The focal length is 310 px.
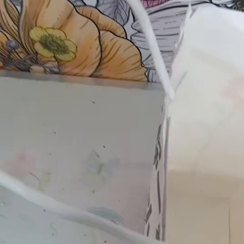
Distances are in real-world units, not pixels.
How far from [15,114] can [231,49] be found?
13.28 inches

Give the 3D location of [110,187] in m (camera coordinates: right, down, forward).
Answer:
(-0.012, 0.080, 0.407)

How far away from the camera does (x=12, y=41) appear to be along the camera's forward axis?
1.579 feet

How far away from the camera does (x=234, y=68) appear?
0.697ft

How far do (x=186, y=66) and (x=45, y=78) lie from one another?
1.087ft

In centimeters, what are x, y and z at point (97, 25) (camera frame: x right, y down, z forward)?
(-2.7, -12.0, 44.3)

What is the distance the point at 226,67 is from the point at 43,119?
12.01 inches

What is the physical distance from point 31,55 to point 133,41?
152 mm

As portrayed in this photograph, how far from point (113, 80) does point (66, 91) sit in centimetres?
7.9

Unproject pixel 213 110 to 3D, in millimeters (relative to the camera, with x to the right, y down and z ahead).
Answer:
(78, -9, 251)

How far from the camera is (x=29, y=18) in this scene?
446 millimetres

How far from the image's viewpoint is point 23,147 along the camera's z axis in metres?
0.436

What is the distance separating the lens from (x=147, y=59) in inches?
19.07

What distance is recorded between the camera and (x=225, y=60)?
208mm

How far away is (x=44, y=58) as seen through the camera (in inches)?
19.79

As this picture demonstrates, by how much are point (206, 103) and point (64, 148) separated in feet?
0.793

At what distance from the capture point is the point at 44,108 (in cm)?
46.9

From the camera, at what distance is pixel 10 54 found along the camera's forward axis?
50.1 cm
